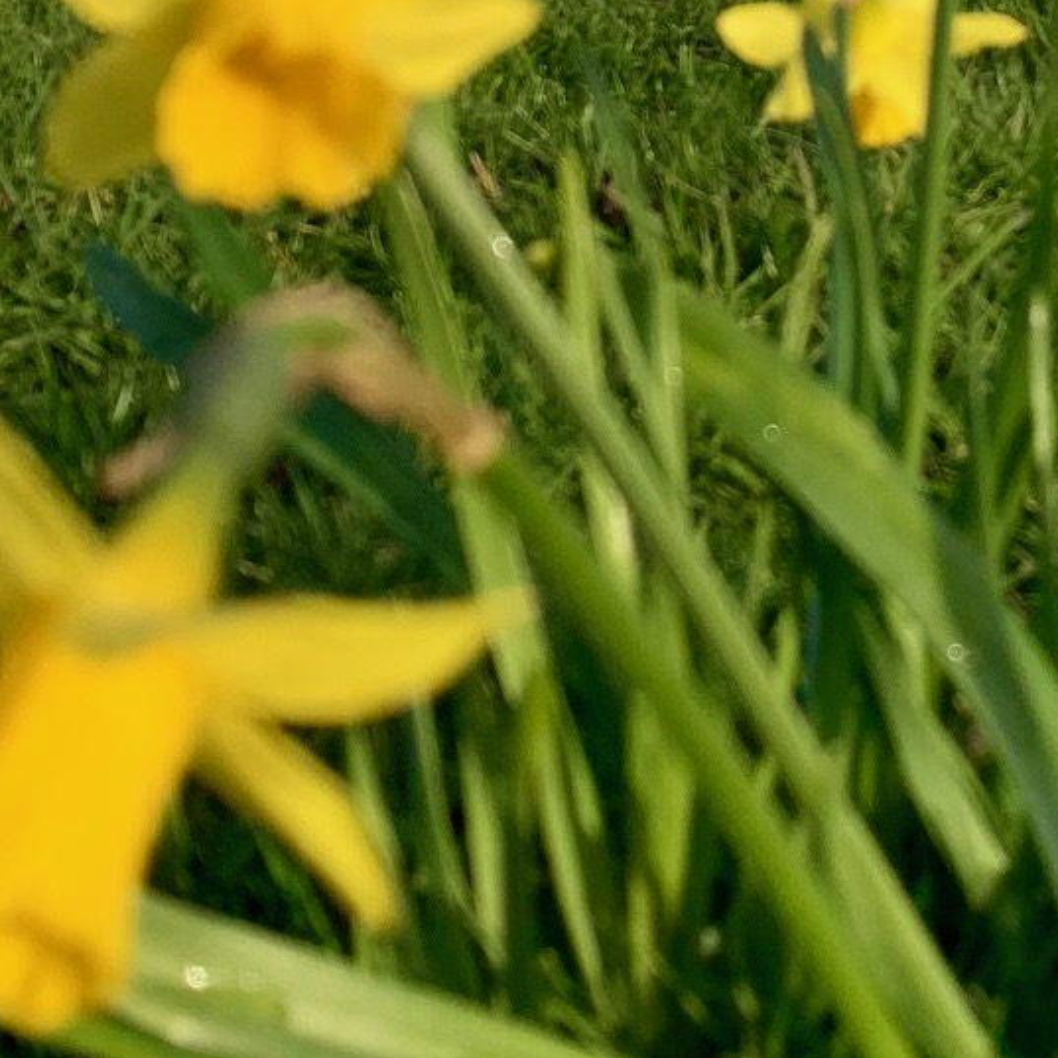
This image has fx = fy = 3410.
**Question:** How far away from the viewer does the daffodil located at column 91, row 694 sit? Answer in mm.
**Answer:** 262 mm

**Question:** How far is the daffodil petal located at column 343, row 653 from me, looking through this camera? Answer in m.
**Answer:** 0.263 m

